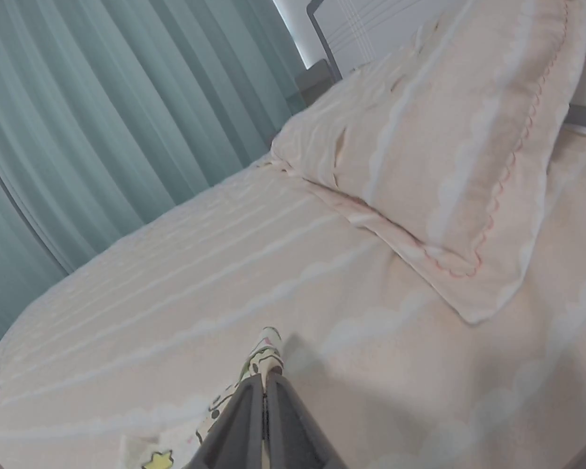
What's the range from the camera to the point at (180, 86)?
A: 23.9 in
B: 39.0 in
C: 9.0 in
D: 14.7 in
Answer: B
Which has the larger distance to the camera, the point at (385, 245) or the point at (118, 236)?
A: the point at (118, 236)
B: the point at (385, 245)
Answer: A
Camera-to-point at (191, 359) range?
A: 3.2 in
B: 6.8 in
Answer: B
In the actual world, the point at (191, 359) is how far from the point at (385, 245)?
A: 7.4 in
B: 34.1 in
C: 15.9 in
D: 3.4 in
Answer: A
